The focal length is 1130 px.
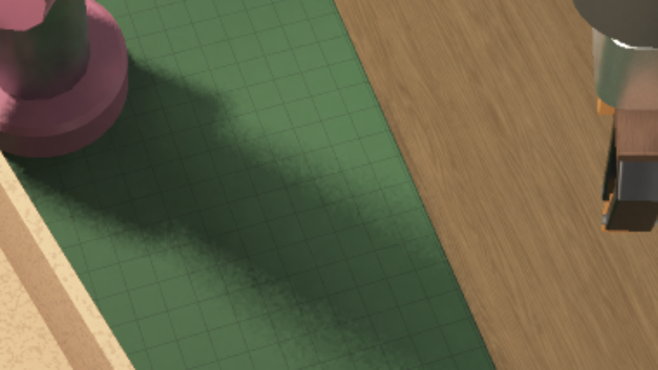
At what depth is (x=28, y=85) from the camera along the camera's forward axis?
65.0 cm

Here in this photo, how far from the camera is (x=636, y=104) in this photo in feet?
1.550

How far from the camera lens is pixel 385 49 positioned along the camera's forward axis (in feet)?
5.893

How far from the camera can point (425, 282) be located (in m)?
0.687

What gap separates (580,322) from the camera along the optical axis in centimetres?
163.7

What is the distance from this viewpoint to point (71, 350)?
579 mm
